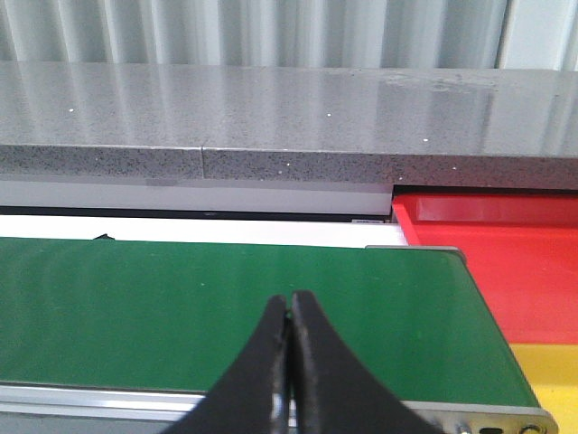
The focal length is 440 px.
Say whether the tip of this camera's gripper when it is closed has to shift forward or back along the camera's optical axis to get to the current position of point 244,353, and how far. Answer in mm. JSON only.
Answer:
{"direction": "back", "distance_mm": 33}

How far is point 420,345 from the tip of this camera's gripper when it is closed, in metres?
0.172

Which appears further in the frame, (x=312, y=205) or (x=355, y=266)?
(x=312, y=205)

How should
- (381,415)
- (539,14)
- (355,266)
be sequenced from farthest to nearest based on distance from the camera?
(539,14), (355,266), (381,415)

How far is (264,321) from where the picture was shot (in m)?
0.096

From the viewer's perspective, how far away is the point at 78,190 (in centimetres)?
55.0

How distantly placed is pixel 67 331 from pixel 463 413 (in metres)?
0.228

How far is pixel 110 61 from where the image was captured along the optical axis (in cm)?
98.1

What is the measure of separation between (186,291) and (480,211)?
14.57 inches

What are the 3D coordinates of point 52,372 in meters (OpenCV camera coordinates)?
(-0.127, 0.090, 0.245)

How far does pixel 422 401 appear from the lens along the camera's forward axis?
22.7cm

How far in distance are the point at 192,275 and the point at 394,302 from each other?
0.144m

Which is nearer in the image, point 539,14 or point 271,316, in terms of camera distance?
point 271,316

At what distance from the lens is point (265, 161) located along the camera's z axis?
50.5 centimetres

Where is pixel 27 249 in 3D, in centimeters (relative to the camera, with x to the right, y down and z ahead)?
(-20.6, 3.4, 35.8)

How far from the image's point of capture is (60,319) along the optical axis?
0.283 metres

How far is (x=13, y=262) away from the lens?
34.1cm

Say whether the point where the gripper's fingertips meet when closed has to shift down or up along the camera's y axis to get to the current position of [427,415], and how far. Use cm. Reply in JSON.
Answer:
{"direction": "down", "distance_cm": 7.2}

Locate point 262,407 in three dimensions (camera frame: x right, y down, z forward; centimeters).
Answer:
(-0.4, 3.0, 6.6)

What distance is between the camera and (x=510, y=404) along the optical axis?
0.225 m

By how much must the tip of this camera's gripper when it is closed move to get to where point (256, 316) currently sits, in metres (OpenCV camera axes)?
(-0.022, 0.038, 0.169)

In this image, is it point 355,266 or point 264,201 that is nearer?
point 355,266

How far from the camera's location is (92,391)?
235mm

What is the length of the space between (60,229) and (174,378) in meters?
0.367

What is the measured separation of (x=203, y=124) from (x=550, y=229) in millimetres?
442

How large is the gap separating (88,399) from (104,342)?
35 mm

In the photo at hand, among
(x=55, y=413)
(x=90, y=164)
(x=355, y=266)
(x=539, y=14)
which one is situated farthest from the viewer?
(x=539, y=14)
